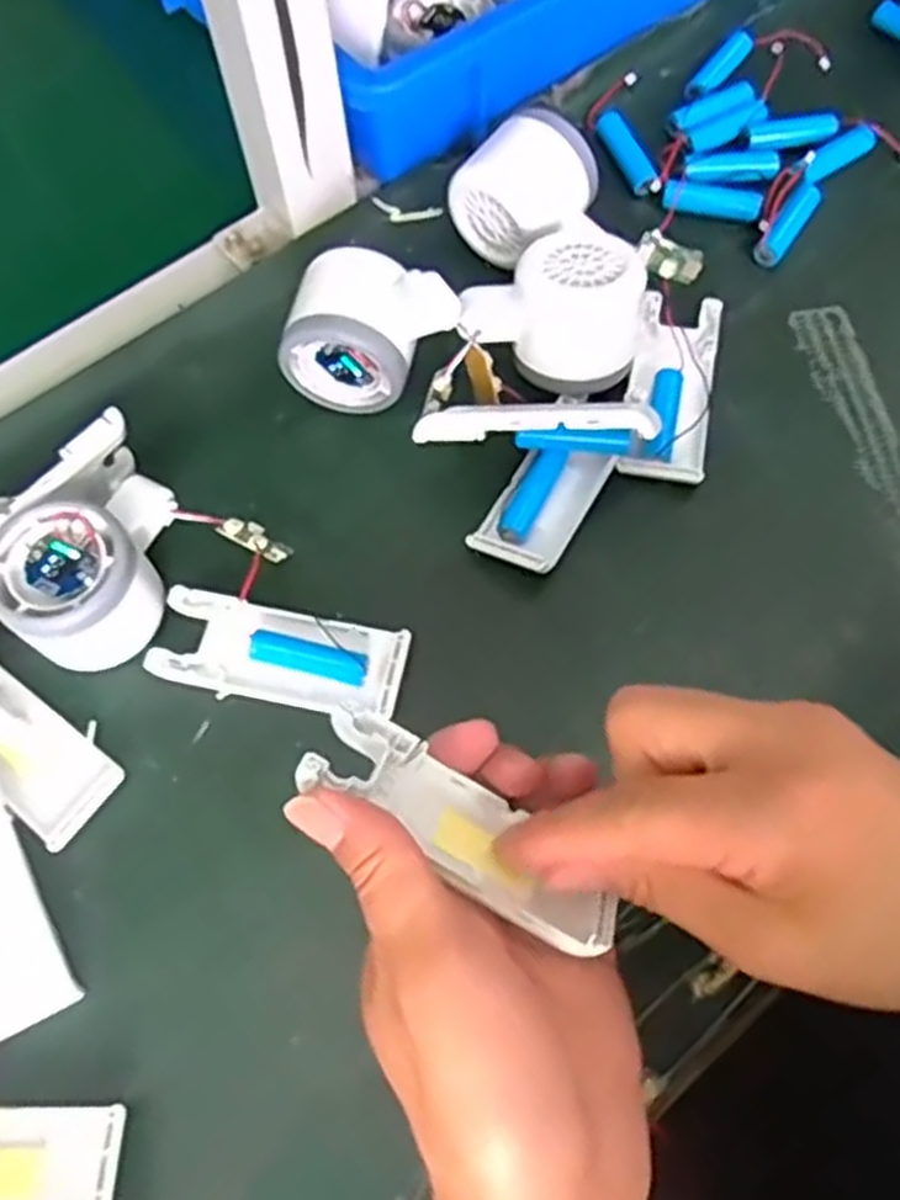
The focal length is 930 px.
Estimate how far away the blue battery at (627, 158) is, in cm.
49.6
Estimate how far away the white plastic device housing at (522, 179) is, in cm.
45.3
